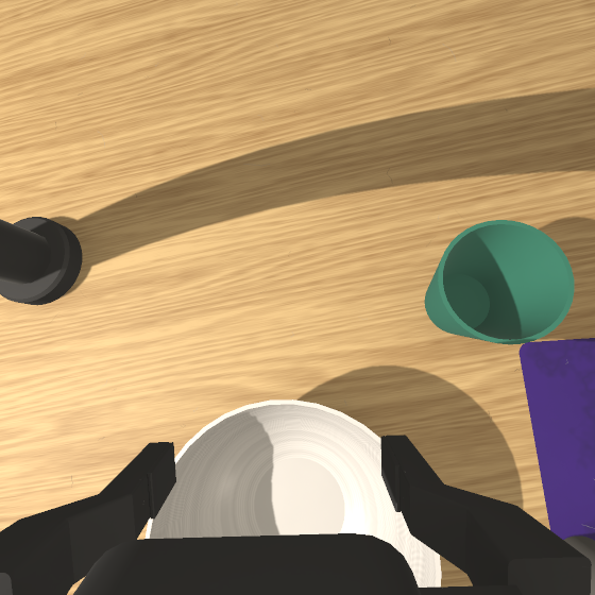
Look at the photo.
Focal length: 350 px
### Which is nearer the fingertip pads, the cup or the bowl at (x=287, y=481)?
The bowl — that one's closer.

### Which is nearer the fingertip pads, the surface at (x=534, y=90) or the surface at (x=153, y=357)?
The surface at (x=153, y=357) — that one's closer.

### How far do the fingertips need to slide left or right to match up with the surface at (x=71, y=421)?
8.3 inches left to line up with the surface at (x=71, y=421).

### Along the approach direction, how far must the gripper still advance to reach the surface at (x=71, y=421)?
8.1 inches.

